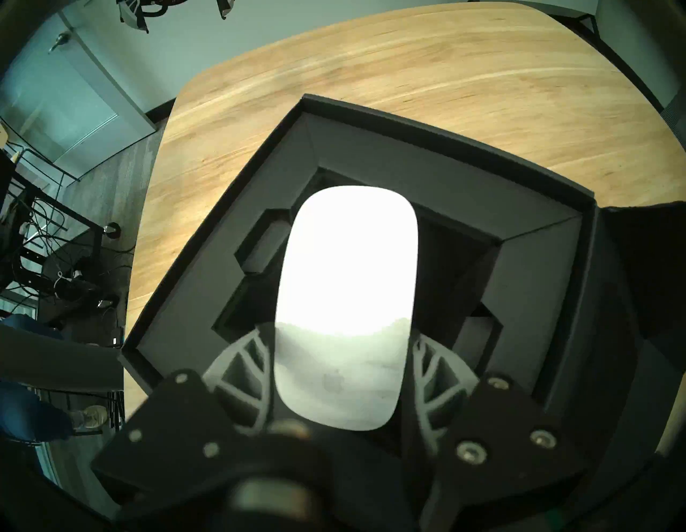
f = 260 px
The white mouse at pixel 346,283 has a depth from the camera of 10.9 centimetres.
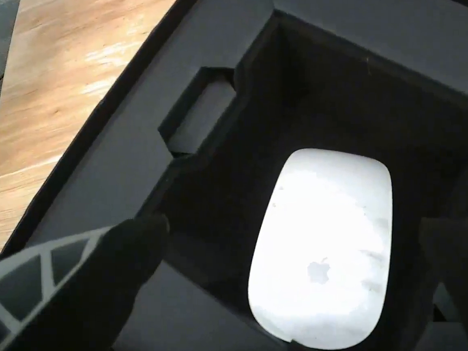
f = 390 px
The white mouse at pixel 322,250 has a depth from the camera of 16.4 centimetres.
